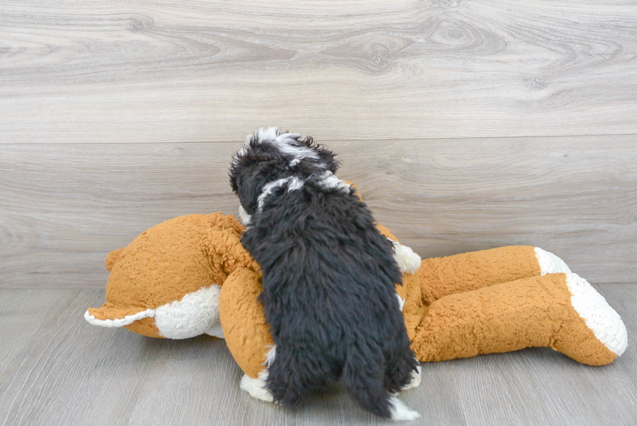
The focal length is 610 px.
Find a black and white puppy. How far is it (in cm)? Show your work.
Location: (323, 278)
Edge pixels: (270, 128), (377, 415)
Apparent span = √((377 - 270)² + (415 - 128)²) = 306 px
Physical span ≈ 30.6 cm
Distance = focal length × physical span / apparent span = 610 × 30.6 / 306 = 61.0 cm
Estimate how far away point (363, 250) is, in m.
0.618
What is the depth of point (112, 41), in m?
0.783
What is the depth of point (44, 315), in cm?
83.1
